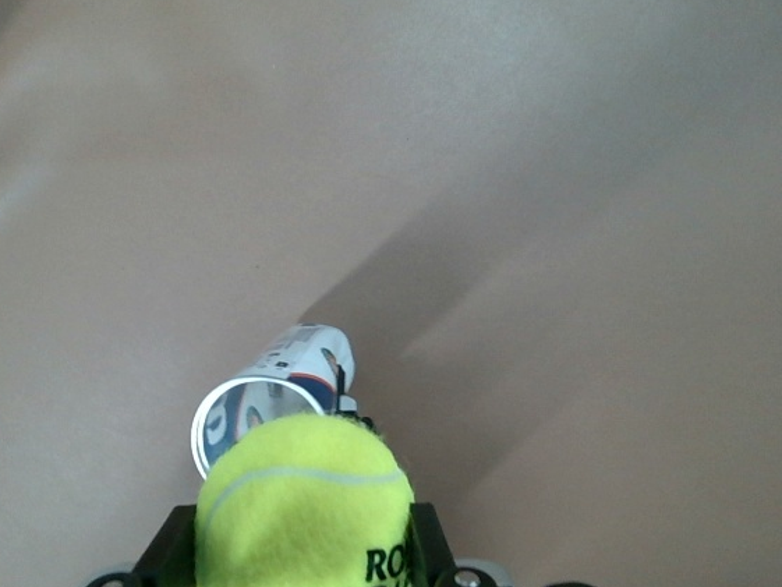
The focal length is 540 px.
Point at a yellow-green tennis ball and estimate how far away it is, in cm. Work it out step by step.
Pixel: (303, 508)
Endpoints: (197, 538), (406, 538)
Span in the image = 406 - 197 = 209 px
True span: about 5.4 cm
Depth = focal length * true span / span in the image = 540 * 5.4 / 209 = 14.0 cm
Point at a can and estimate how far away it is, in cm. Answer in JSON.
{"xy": [290, 379], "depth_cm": 28.2}
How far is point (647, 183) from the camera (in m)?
0.44
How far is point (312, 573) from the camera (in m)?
0.13
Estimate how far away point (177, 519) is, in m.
0.14
